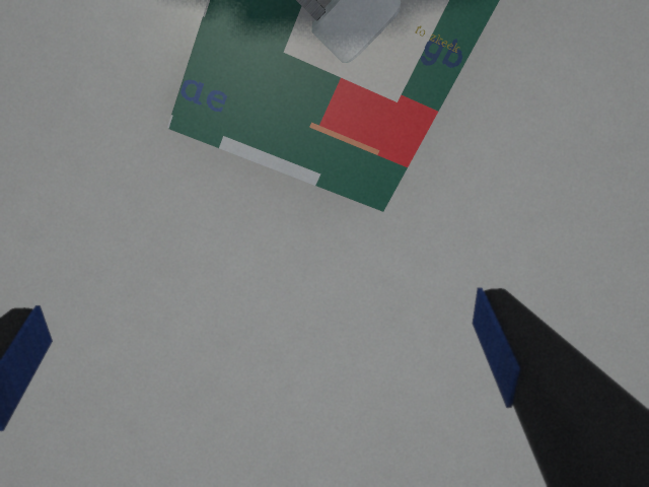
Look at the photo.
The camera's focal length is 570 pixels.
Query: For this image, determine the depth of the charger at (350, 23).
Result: 26.2 cm
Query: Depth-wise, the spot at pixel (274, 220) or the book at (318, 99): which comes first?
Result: the book at (318, 99)
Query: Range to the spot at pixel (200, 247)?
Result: 36.9 cm
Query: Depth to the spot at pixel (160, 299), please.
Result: 38.9 cm
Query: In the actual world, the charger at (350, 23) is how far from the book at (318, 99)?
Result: 5.0 cm
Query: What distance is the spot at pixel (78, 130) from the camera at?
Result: 32.7 cm
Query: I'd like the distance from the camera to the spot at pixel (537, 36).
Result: 31.2 cm
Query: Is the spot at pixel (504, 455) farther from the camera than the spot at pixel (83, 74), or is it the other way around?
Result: the spot at pixel (504, 455)
